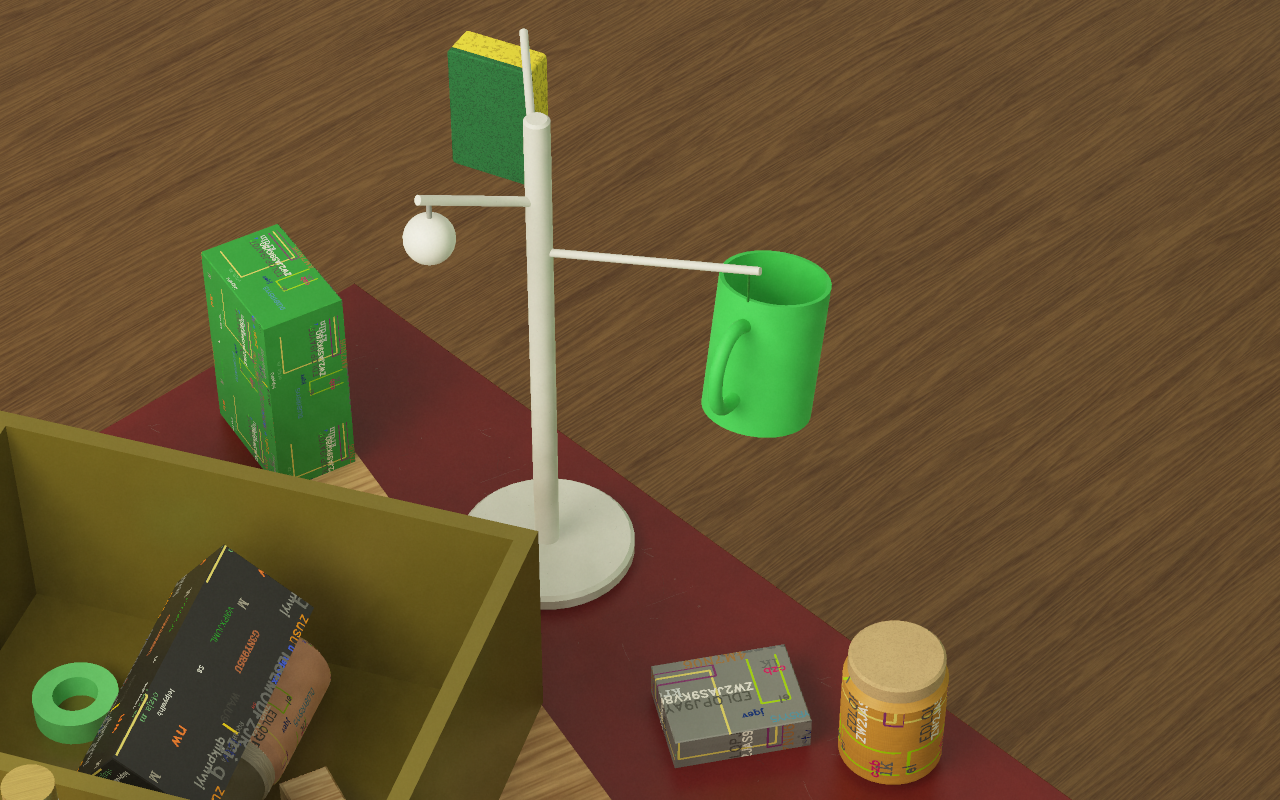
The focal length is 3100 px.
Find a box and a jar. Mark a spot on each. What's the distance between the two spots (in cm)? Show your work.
Box: pixel (730, 706), depth ≈ 215.5 cm
Jar: pixel (893, 702), depth ≈ 207.9 cm
Offset across the image ≈ 10.8 cm
Depth offset = 215.5 − 207.9 = 7.6 cm
Distance = √(offset across the image² + depth offset²) = √(10.8² + 7.6²) = 13.2 cm
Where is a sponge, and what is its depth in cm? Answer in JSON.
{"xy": [492, 103], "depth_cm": 224.0}
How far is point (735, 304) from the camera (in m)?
2.067
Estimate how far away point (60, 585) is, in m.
2.252
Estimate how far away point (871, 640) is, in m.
2.105
